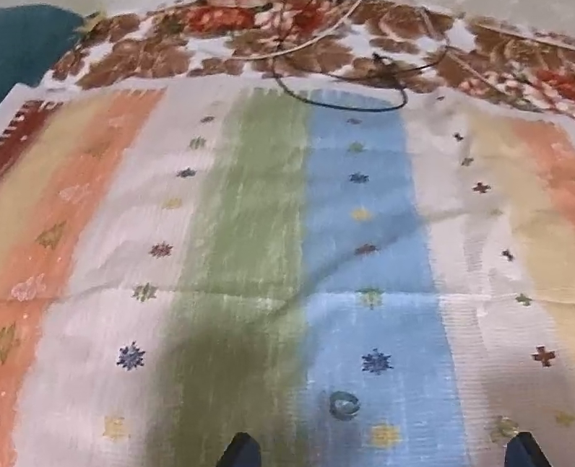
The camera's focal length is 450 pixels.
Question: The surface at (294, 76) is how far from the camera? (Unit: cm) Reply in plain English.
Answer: Depth: 67.4 cm.

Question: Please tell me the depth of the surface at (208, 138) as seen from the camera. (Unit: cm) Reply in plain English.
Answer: Roughly 53.0 cm.

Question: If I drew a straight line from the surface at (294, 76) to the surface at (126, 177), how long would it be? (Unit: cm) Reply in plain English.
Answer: 32.4 cm or so.

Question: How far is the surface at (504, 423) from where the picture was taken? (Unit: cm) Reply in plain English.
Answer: Close to 26.6 cm.

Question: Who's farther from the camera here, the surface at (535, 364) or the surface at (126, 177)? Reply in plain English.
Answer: It would be the surface at (126, 177).

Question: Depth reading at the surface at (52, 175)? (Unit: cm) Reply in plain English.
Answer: Close to 49.2 cm.

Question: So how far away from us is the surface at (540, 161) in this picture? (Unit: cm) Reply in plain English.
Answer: That's 54.1 cm.

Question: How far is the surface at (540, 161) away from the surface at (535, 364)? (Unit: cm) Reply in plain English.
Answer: I'd say 35.3 cm.

